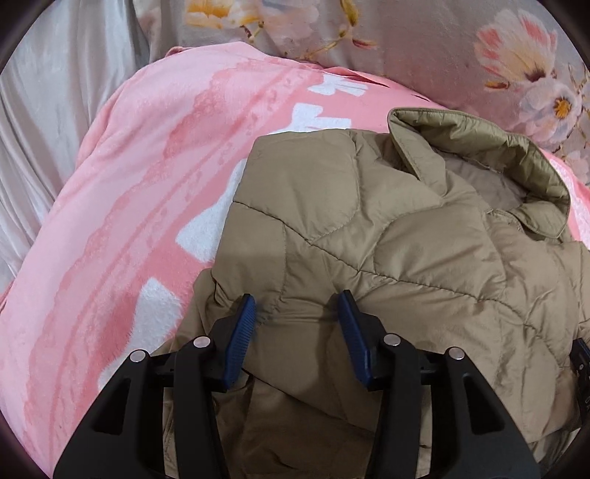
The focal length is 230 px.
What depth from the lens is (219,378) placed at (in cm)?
6.2

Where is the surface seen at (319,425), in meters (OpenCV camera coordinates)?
(0.014, 0.101, 0.092)

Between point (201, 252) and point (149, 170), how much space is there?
16.9 centimetres

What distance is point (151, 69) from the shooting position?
0.280m

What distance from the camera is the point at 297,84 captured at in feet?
1.016

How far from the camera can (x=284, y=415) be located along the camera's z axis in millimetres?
98

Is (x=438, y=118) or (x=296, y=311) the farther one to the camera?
(x=438, y=118)

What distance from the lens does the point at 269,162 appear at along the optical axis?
0.172 metres

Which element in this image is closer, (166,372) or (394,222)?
(166,372)

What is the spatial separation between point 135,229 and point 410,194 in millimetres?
246

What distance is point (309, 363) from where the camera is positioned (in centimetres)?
11.0

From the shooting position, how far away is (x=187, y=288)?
0.486ft

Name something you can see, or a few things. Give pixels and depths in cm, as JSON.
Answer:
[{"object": "khaki quilted hooded jacket", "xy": [387, 236], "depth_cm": 13.8}, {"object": "pink blanket", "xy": [148, 192], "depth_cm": 21.6}]

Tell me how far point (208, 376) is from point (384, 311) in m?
0.096

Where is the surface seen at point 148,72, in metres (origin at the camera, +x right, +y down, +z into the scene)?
(-0.282, -0.322, 0.277)

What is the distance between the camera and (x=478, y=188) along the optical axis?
0.186 metres

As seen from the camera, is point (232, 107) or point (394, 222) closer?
point (394, 222)

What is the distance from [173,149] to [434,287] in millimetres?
315
